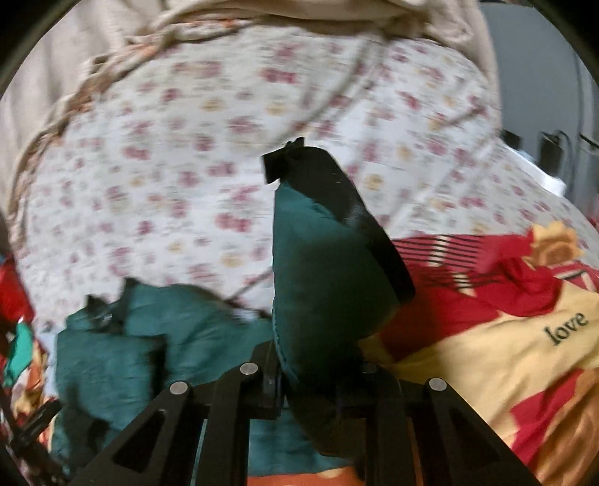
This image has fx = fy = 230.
### Find the distance between the green jacket at pixel (x=322, y=269) and the surface at (x=448, y=174). (in cm) Round it.
31 centimetres

### Find the distance between the surface at (x=257, y=171) and the surface at (x=280, y=107). (in cm) Round it.
10 centimetres

### Find the distance between the surface at (x=257, y=219) and the surface at (x=183, y=83). (in cm) Round it.
25 centimetres

### Find the distance between the surface at (x=204, y=309) and the surface at (x=269, y=139). (in cm) Round it.
23 centimetres

### Looking at this photo, is the surface at (x=257, y=171) farther from the camera than the green jacket at pixel (x=322, y=269)?
Yes

### Camera-to-surface at (x=183, y=83) range (cm)? Round it.
23 centimetres

### How far does the surface at (x=269, y=139) lie from the point of view of this shot (cm)? Round it.
28 centimetres

### What distance separates the surface at (x=204, y=309) from the camera (cm)? Round it.
23 centimetres

